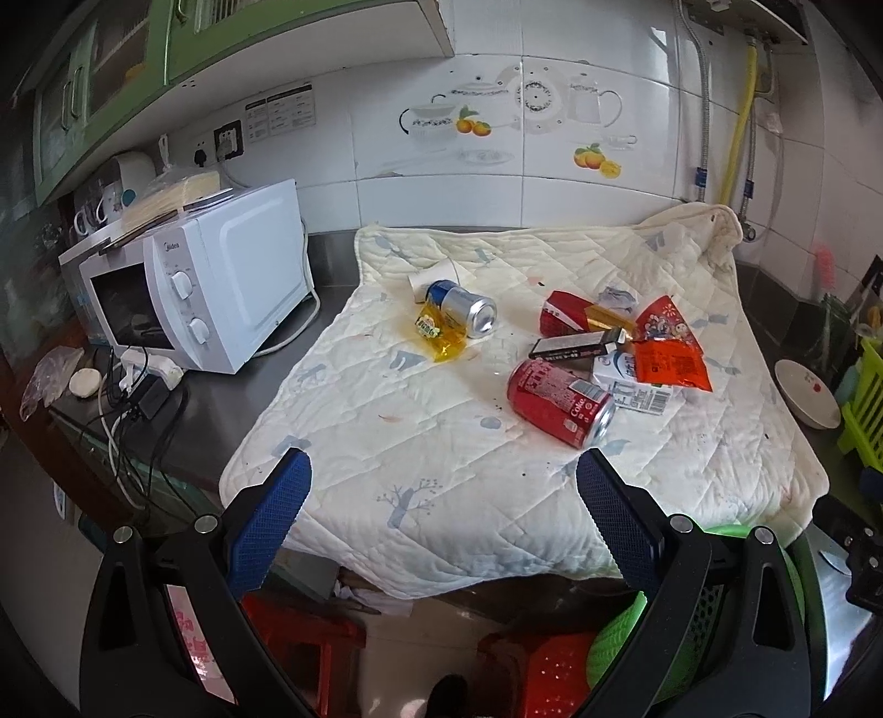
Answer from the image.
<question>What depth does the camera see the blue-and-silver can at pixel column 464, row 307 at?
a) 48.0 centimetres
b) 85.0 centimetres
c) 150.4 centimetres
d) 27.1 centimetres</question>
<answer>a</answer>
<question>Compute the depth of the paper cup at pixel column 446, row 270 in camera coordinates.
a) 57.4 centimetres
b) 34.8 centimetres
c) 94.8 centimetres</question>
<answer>a</answer>
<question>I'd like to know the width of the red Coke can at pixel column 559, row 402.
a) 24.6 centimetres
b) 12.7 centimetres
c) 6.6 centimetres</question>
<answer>c</answer>
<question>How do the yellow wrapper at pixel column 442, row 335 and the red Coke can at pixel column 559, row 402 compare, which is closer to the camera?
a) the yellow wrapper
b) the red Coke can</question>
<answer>b</answer>
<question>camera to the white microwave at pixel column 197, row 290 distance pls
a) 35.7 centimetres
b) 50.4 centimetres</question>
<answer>a</answer>
